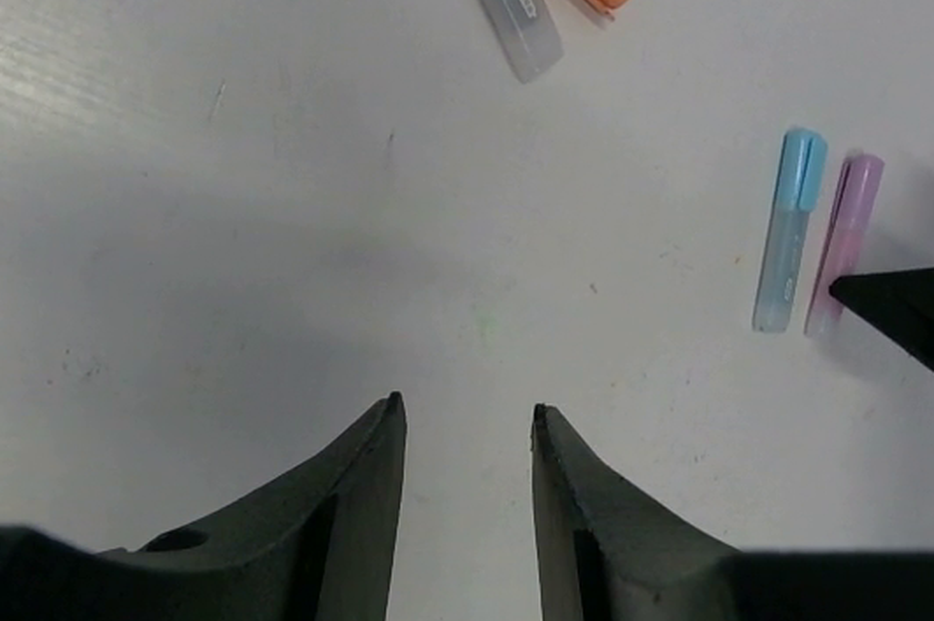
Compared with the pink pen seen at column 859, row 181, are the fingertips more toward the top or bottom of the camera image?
Bottom.
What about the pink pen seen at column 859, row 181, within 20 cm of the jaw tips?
No.
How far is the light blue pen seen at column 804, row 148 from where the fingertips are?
Approx. 32.4 cm.
